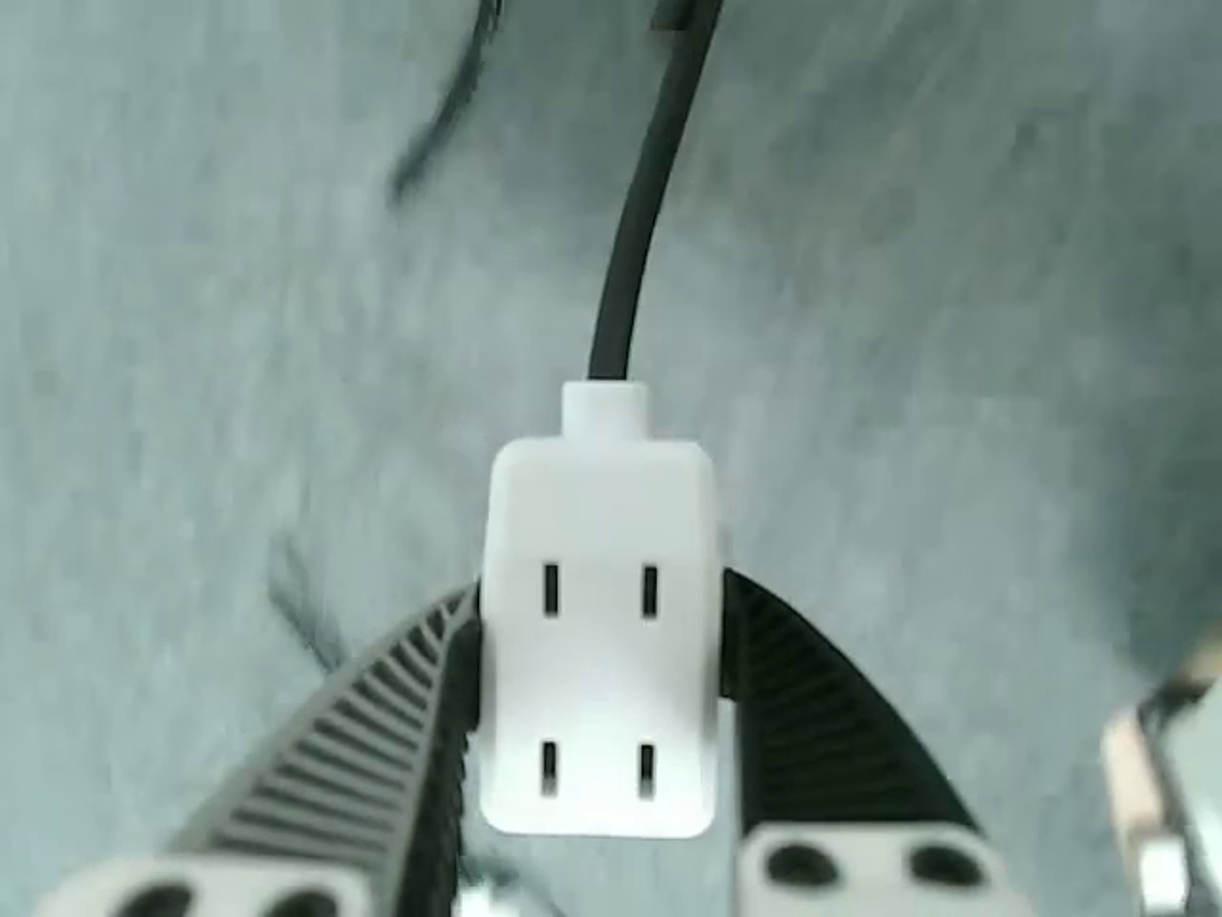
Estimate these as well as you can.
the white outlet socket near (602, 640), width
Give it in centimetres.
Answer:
3.3 centimetres
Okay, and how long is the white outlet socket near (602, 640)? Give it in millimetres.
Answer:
62 millimetres
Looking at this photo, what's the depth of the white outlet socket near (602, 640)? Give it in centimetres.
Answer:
11.6 centimetres
